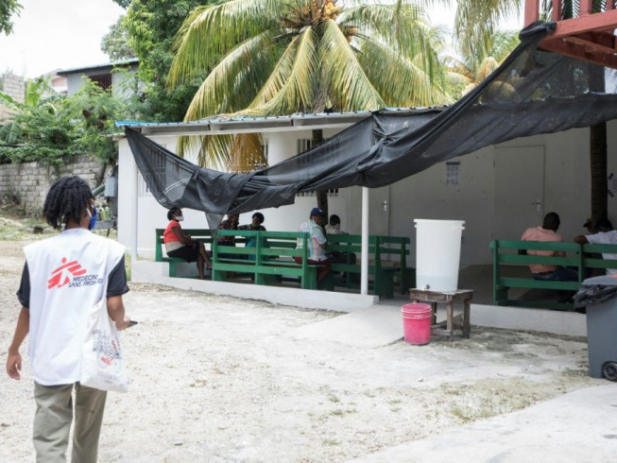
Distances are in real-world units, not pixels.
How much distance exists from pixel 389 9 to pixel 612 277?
9.61 metres

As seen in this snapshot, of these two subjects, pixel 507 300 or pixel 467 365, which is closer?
pixel 467 365

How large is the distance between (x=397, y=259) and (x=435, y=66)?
4592 millimetres

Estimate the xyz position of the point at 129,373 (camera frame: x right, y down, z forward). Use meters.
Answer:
(-1.71, 1.36, 6.71)

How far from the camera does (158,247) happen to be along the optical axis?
12.9 metres

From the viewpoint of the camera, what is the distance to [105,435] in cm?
507

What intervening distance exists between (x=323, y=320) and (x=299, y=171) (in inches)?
88.9

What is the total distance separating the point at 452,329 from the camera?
26.7ft

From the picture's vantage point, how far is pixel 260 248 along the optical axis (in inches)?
444

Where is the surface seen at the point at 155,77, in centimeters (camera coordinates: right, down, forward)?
(-481, -485, 2197)

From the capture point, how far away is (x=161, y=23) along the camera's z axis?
2110cm

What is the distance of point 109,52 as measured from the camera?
39.4 meters

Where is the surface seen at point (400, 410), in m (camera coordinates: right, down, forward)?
(0.73, 1.43, 5.55)

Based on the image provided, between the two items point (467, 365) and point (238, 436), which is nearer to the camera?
point (238, 436)

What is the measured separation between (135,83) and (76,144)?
4.08 meters

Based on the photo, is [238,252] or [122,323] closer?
[122,323]

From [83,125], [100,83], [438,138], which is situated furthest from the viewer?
[100,83]

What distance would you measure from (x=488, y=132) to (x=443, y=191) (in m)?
6.04

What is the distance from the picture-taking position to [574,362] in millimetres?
7146

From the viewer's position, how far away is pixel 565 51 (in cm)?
645

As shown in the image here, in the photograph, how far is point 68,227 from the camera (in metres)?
3.50

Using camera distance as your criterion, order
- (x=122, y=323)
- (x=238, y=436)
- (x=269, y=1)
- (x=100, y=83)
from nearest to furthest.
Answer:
(x=122, y=323) < (x=238, y=436) < (x=269, y=1) < (x=100, y=83)

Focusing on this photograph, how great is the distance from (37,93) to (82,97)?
4.45m
